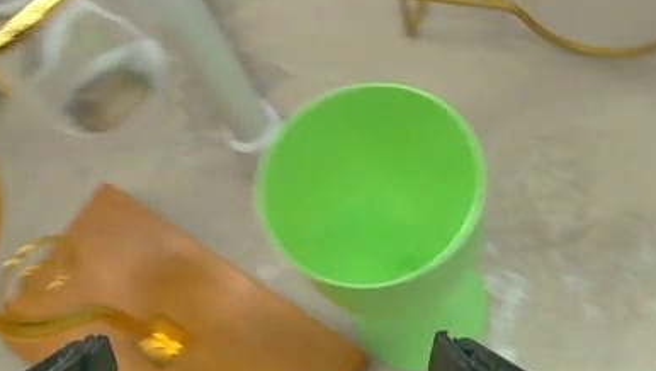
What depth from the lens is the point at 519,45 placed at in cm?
47.4

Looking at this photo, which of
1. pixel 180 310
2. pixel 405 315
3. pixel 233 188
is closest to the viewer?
pixel 405 315

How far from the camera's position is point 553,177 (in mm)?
430

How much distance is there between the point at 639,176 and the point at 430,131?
0.182 metres

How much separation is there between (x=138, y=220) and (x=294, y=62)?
5.95 inches

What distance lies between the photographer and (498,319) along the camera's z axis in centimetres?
40.2

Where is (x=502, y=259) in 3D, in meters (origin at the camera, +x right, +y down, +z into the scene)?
(0.096, 0.041, 0.416)

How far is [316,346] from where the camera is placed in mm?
404

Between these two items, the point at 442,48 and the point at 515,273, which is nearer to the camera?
the point at 515,273

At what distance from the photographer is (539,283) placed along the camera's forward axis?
0.406m

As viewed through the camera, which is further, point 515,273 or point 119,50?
point 515,273

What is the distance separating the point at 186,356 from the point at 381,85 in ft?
0.698

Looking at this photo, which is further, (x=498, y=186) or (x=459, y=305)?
(x=498, y=186)

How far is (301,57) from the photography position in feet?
1.670

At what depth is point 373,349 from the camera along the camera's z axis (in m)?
0.400

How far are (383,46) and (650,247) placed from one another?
207 mm

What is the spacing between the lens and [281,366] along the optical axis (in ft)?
1.322

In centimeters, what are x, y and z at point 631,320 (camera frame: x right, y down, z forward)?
(15.6, 7.0, 38.7)

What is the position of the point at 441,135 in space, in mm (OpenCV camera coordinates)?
(43, -19, 290)

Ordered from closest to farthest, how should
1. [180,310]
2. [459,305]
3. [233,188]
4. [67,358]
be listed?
[67,358], [459,305], [180,310], [233,188]

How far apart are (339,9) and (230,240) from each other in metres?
0.181

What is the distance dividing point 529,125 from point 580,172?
4.2 cm

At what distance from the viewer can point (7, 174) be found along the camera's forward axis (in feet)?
1.711
